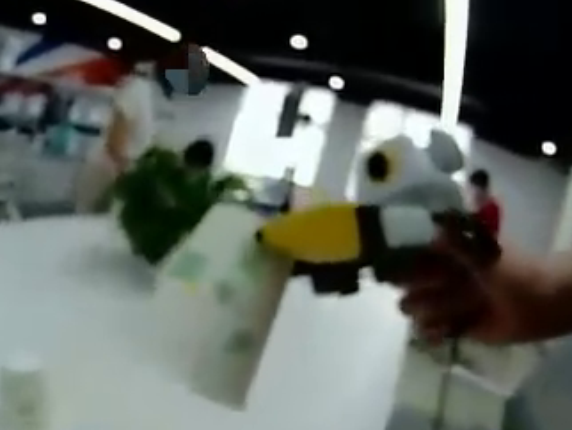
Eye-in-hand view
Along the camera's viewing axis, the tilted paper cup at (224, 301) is 6.2 inches out.
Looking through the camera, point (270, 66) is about 222.6 inches away.
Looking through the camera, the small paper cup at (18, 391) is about 10.8 inches away.
